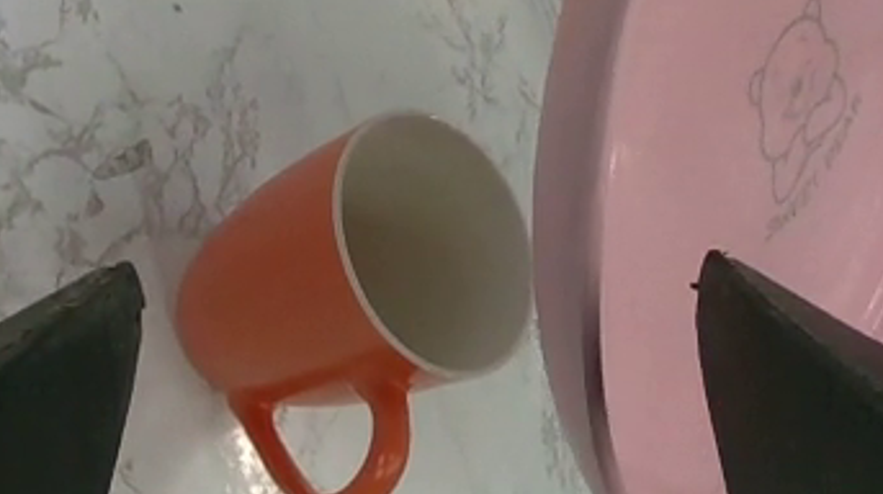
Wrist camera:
Question: Which way in the image, up or down, should the robot move the larger pink plate located at 783,88 to put it at the orange mug?
Answer: Down.

Question: If the gripper moves 10 centimeters forward, will its fingertips overshoot the larger pink plate located at 783,88? (Y/N)
Answer: Y.

Question: Is the larger pink plate located at 783,88 to the left of the tool center point of the end effector? (Y/N)
Answer: N.

Question: With the orange mug as the goal, is the required motion of the larger pink plate located at 783,88 to the left or to the right in the image?
Answer: Left.

Question: Which is it for the larger pink plate located at 783,88 to reach the orange mug: farther from the camera, or closer to it?
Answer: Farther.

